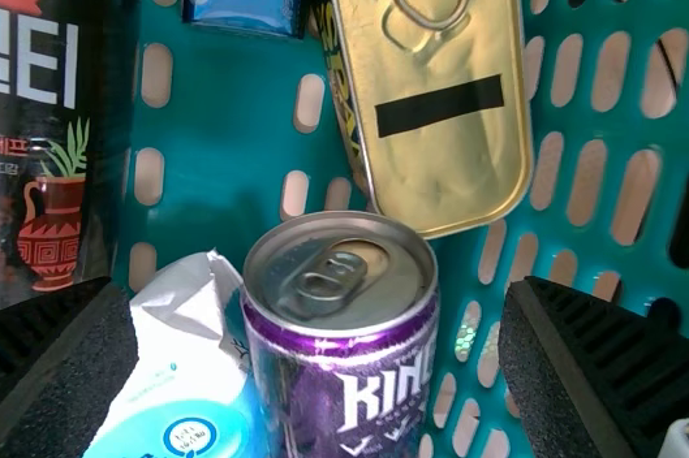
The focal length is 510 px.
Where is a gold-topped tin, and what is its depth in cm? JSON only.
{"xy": [443, 98], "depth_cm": 15.7}
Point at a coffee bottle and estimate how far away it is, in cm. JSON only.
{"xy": [22, 124], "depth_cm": 11.9}
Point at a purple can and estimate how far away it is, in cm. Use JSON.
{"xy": [353, 452], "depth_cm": 14.7}
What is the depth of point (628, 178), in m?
0.138
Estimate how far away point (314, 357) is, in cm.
12.4
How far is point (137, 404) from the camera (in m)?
0.171
